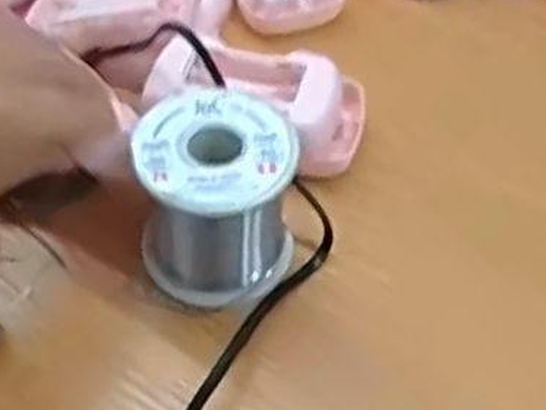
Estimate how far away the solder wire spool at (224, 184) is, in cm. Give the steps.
Opposite edges: (214, 88), (214, 310)
Real size ≈ 8.9 cm
Size in the image = 310 - 88 = 222 px
Focal length ≈ 950 px
Depth = focal length · real size / size in the image = 950 · 8.9 / 222 = 38.1 cm
